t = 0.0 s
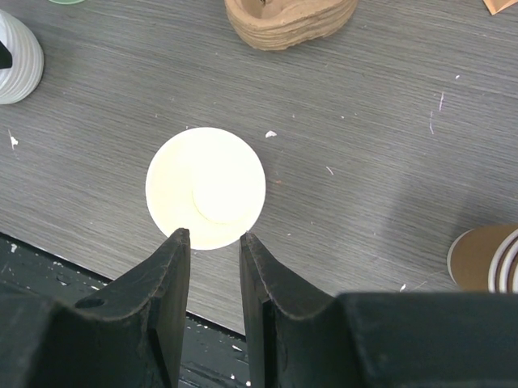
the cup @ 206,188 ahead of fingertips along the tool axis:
142 millimeters
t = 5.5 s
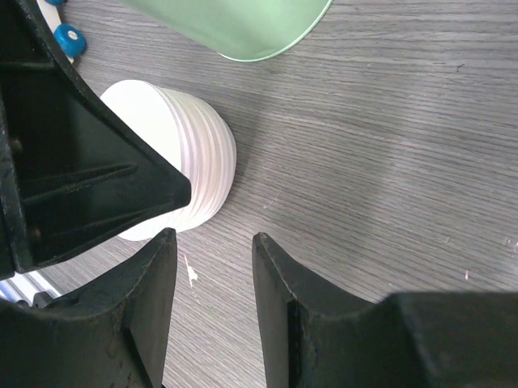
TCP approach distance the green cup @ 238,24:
96 millimeters
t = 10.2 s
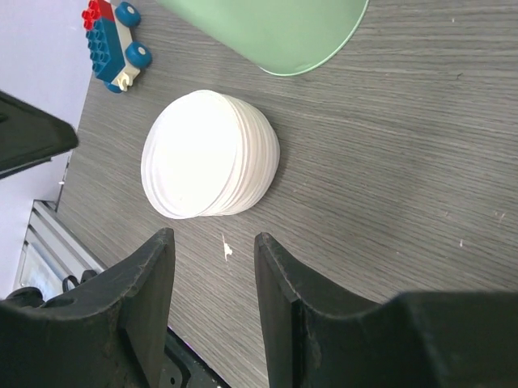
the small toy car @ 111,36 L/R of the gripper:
left
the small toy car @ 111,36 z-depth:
378 millimeters
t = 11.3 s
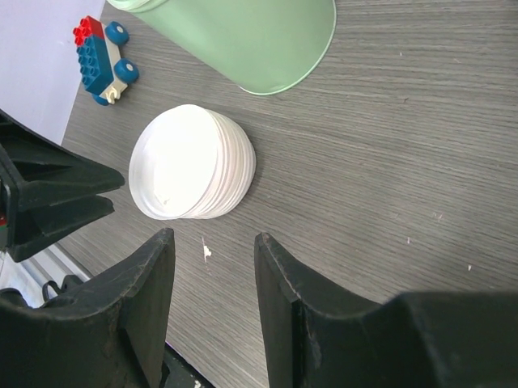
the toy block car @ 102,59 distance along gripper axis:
297 millimeters
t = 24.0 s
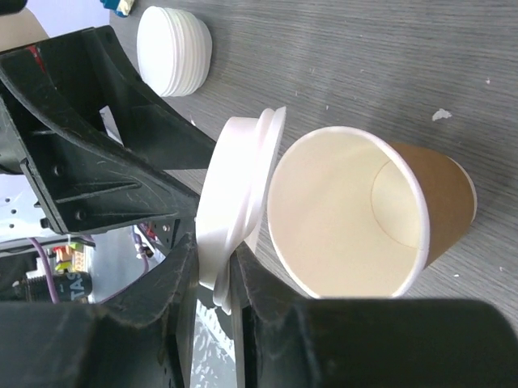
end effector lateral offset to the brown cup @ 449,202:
107 millimeters right
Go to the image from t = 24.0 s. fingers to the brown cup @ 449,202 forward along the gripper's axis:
18 millimeters
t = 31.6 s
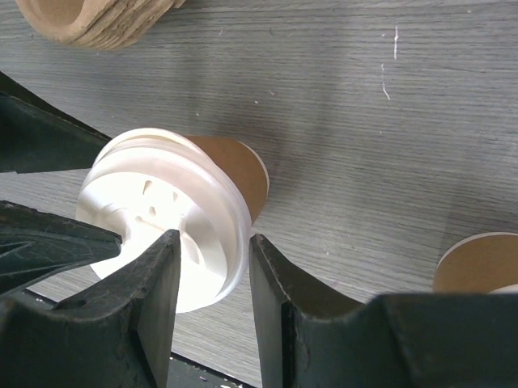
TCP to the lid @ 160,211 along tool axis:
9 millimeters
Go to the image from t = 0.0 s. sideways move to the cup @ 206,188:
11 millimeters left
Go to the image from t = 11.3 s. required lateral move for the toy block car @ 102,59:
left
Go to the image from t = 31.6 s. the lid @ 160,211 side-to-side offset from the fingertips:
22 millimeters left
